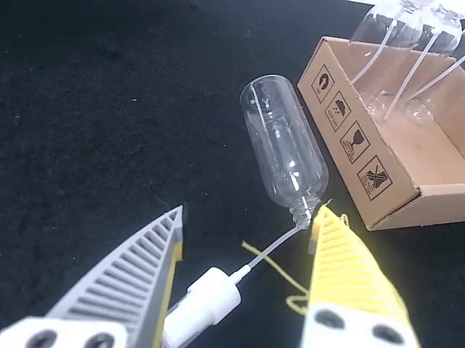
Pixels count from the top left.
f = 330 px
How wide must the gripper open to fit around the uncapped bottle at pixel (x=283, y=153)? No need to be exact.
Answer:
4 cm.
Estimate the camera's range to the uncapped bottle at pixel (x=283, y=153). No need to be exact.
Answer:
22 cm.
